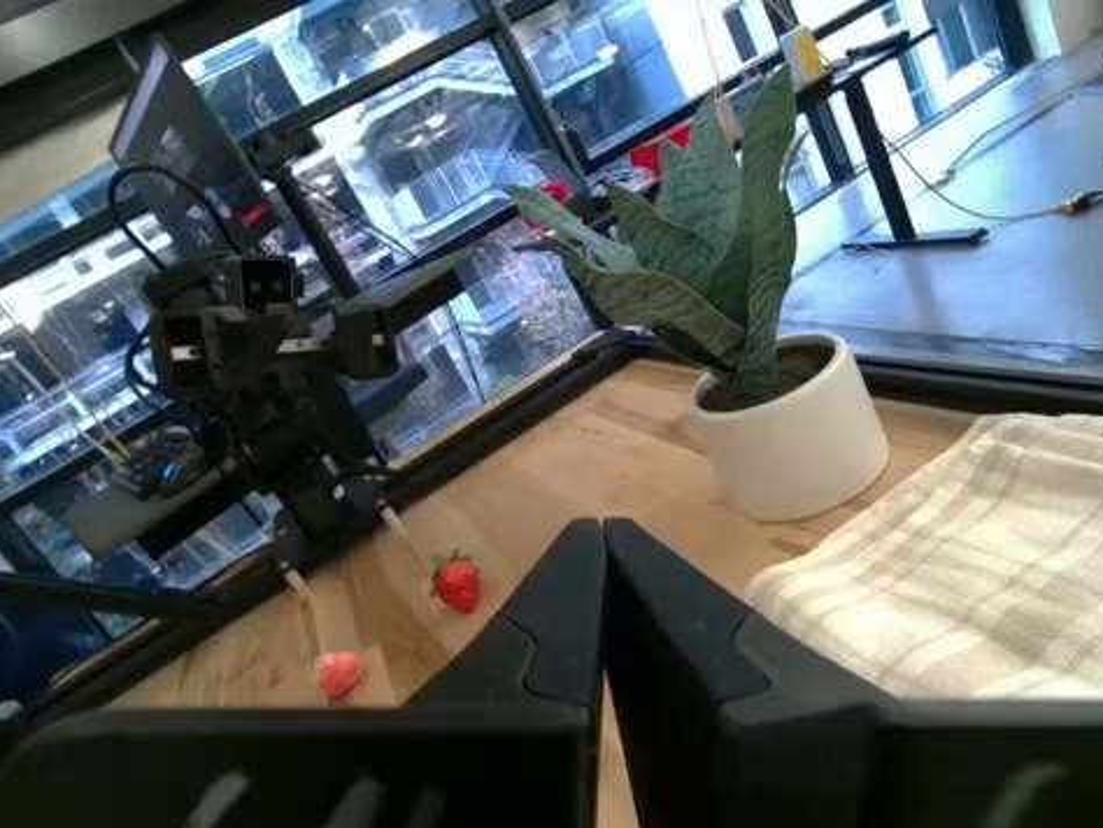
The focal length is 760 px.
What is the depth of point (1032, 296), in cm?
237.7
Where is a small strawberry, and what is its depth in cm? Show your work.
Pixel: (457, 573)
Opposite edges: (457, 550), (457, 610)
Apparent size = 610 - 550 = 60 px
Real size ≈ 4.2 cm
Depth = focal length · real size / apparent size = 760 · 4.2 / 60 = 53.2 cm
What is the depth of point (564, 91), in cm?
361.4
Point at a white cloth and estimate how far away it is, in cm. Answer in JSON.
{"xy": [1045, 573], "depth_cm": 28.1}
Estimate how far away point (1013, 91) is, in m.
4.25
